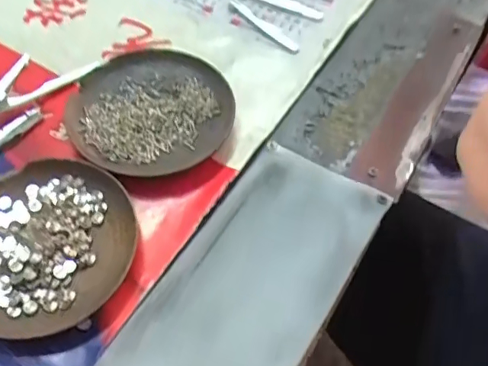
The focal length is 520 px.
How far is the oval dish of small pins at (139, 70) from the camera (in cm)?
38.7
